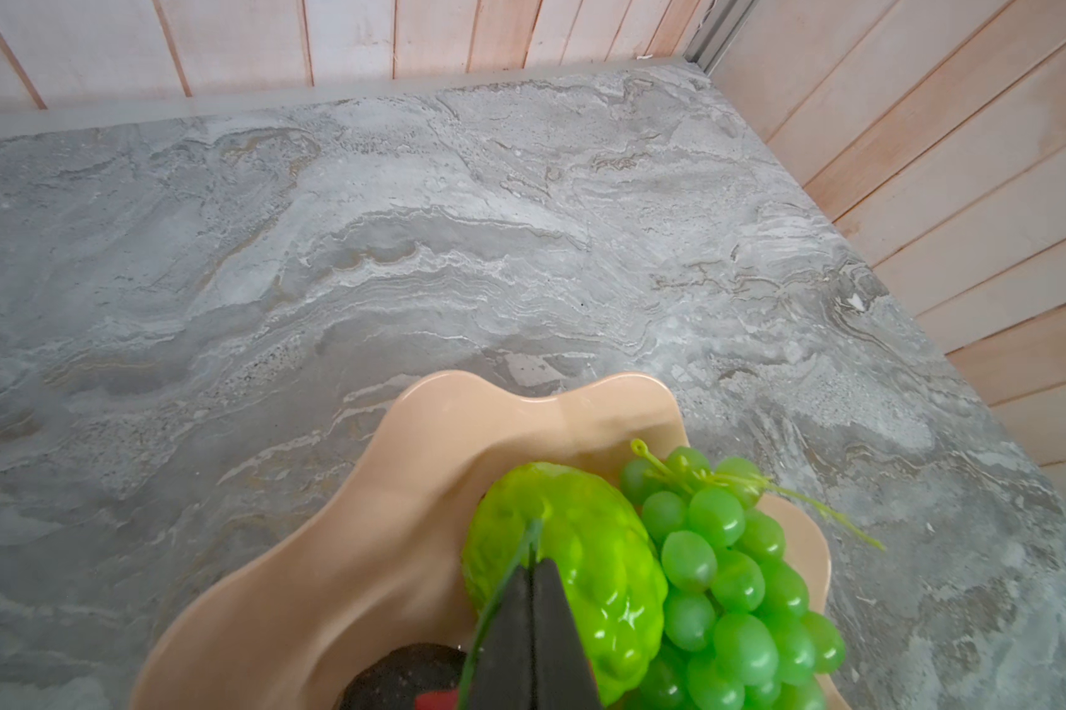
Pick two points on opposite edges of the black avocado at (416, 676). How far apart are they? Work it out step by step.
Physical size ≈ 3.3 cm
Endpoints: (356, 676), (460, 676)
Size in the image = 460 − 356 = 104 px
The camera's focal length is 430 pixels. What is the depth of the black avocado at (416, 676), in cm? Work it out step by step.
Distance from the camera = focal length × physical size / size in the image = 430 × 3.3 / 104 = 13.6 cm
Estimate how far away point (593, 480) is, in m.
0.159
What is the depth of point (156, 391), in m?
0.183
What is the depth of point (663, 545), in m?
0.150
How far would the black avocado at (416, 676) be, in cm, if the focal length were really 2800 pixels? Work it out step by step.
Distance from the camera = focal length × physical size / size in the image = 2800 × 3.3 / 104 = 88.8 cm
